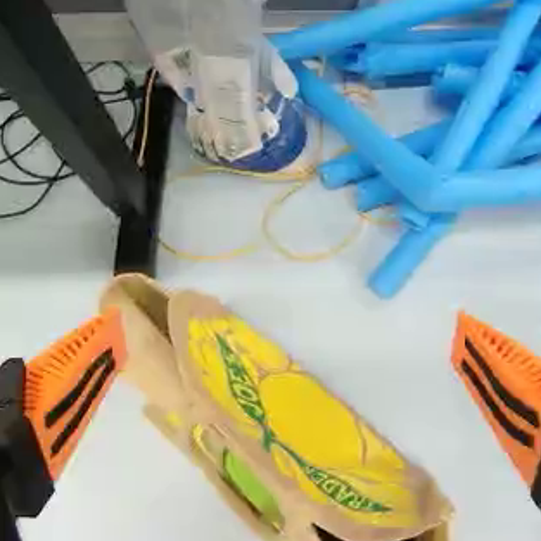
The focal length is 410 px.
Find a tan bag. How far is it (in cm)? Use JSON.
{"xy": [358, 519], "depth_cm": 41.5}
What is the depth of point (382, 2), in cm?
80.8
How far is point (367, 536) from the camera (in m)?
0.383
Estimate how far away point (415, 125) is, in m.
0.935
